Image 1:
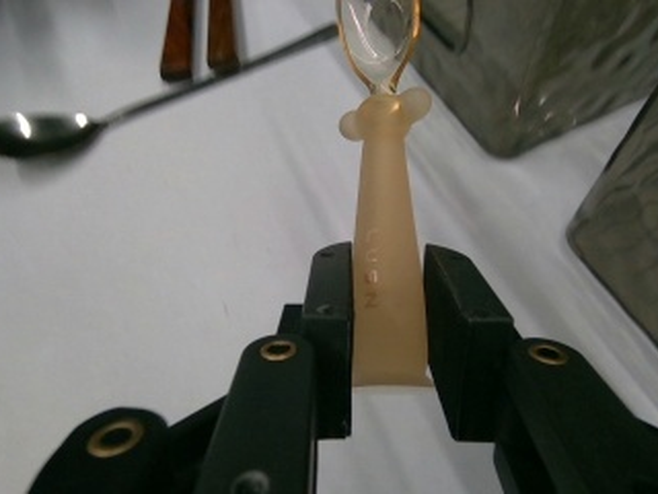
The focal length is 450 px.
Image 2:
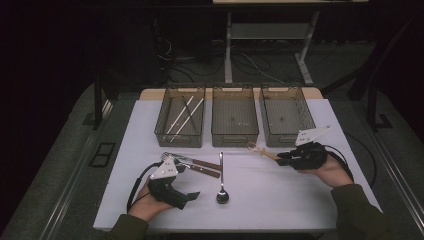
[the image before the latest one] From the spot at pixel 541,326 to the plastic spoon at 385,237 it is 0.092m.
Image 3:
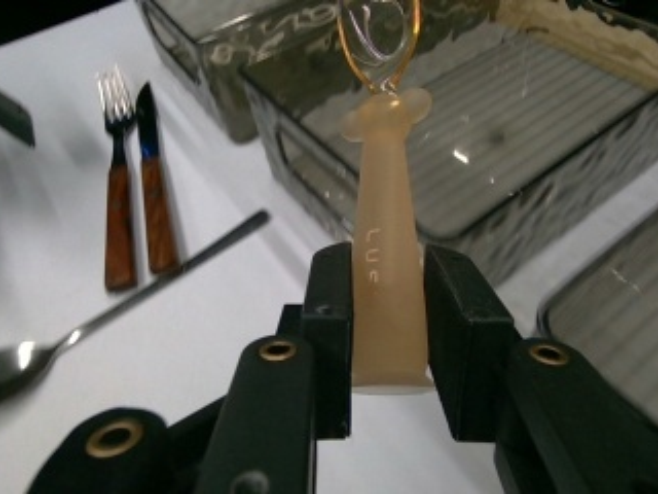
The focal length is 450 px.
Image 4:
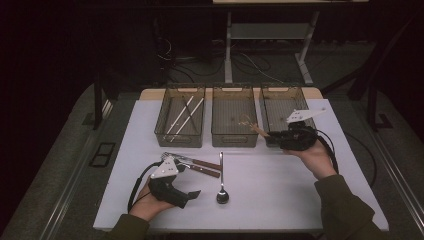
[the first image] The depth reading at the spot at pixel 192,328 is 0.169m.
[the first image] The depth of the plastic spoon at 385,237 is 0.095m.
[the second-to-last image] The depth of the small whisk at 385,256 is 0.095m.
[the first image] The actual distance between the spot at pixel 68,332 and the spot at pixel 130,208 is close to 0.058m.
